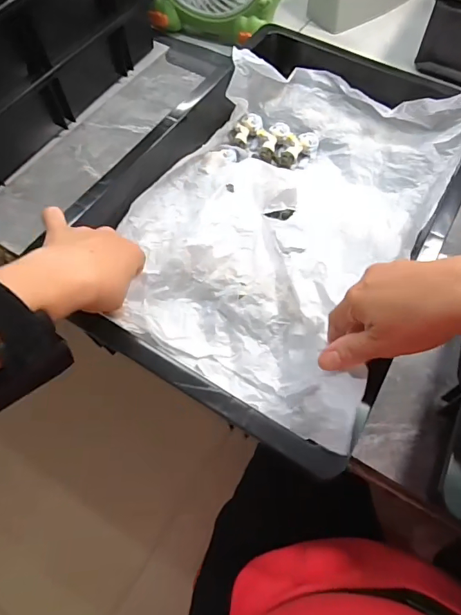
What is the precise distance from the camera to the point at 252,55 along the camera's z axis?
1.605ft

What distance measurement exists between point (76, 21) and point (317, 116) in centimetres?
30.9

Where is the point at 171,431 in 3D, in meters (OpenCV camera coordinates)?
(-0.156, 0.331, 1.214)

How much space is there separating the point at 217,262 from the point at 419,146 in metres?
0.278

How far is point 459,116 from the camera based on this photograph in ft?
1.524

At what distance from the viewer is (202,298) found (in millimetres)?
448

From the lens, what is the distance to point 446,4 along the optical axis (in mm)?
514

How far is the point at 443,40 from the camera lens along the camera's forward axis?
557 millimetres

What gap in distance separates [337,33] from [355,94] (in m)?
0.220

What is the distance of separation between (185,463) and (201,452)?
0.051 meters

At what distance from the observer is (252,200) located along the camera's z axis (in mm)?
468

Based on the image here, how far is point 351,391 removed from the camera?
11.92 inches

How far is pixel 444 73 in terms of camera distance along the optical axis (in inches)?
23.32

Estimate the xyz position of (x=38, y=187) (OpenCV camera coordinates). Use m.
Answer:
(-0.233, -0.148, 0.534)

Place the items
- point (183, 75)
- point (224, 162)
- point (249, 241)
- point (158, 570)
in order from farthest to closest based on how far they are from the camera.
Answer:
point (158, 570), point (183, 75), point (224, 162), point (249, 241)

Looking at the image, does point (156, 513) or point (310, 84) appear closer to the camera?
point (310, 84)

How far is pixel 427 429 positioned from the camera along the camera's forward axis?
398 mm

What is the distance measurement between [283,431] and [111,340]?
0.492 ft

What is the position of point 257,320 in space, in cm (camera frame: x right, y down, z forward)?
(2.6, 1.1, 41.3)

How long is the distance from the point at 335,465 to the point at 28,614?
107.9 cm

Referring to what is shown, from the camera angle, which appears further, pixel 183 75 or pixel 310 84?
pixel 183 75

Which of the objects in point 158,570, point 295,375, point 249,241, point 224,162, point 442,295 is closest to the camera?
point 442,295

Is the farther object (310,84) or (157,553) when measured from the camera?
(157,553)
